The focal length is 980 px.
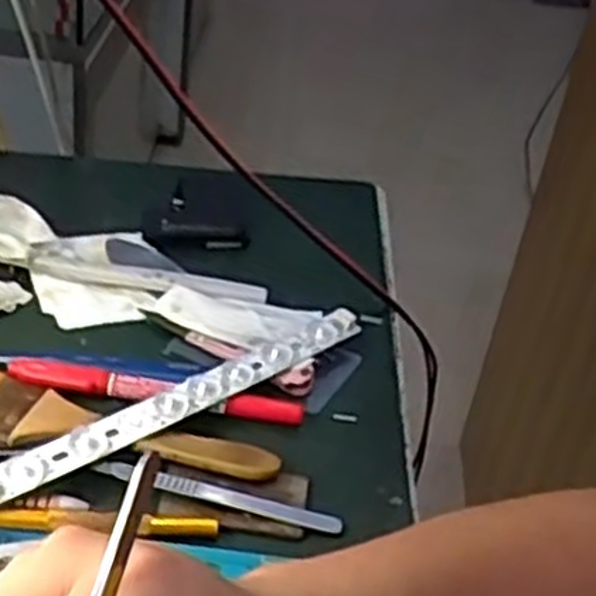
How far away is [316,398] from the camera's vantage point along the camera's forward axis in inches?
18.56

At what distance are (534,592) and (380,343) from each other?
0.22 meters

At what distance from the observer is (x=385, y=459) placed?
43.8cm

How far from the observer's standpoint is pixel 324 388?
479 mm

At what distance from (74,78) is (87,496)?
36.99 inches

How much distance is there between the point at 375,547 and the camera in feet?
1.04

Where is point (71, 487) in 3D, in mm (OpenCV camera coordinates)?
(-92, 77, 387)

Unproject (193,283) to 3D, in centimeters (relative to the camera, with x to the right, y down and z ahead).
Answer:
(-5.6, -0.7, 52.1)

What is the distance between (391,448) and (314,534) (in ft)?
0.23

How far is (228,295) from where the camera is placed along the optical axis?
51.9cm

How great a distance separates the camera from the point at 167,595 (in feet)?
0.62

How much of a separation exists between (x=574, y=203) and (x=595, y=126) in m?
0.10

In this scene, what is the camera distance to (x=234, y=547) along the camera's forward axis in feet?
1.25

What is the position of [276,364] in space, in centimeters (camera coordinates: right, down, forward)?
(-1.1, 3.2, 47.1)

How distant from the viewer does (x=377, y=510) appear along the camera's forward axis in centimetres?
41.3

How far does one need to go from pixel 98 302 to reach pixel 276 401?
12.8cm

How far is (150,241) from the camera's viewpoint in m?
0.57

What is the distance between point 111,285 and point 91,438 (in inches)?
5.53
